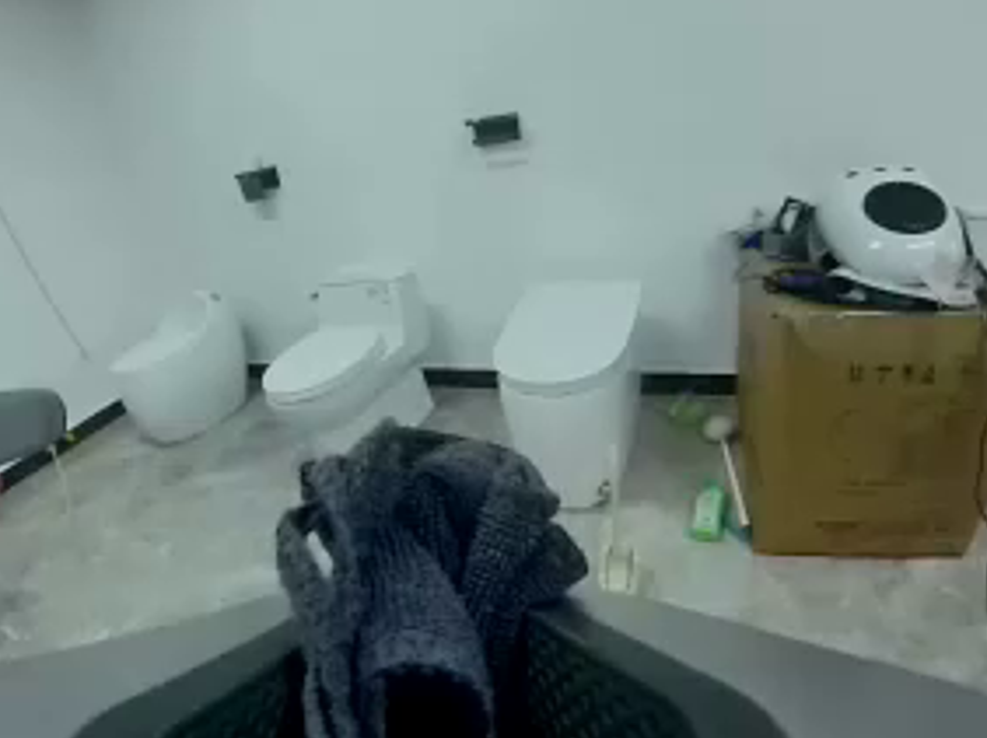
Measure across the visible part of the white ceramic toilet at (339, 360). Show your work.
Actual span: about 54.1 cm
Edge pixels: (273, 363), (420, 357)
Span in the image = sqrt((420 - 273)^2 + (363 - 357)^2) = 147 px
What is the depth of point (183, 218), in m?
2.650
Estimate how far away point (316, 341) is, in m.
1.927
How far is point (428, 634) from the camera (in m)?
0.075
